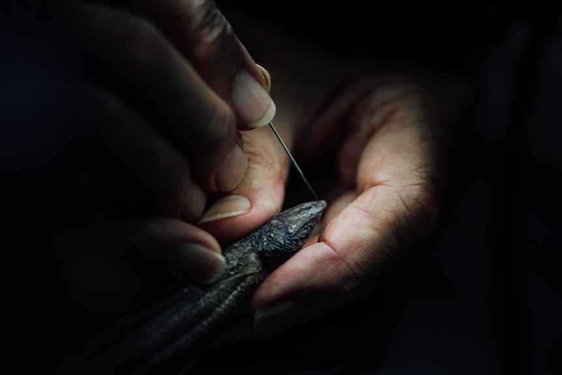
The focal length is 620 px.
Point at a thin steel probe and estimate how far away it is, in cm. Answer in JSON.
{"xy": [294, 162], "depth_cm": 14.5}
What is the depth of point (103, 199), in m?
0.110
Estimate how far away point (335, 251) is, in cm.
14.6
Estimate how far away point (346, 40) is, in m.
0.216
